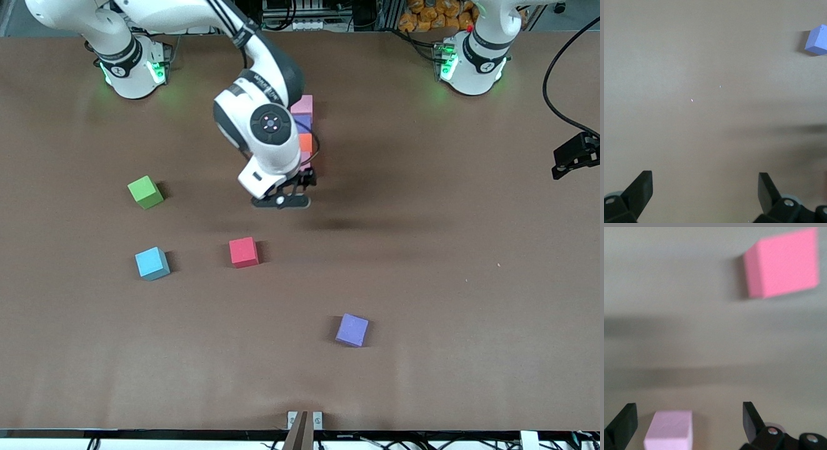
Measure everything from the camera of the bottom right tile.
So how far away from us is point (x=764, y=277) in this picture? 19.6 cm
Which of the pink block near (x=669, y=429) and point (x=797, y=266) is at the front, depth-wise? Point (x=797, y=266)
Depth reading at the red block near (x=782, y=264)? 19.4 cm
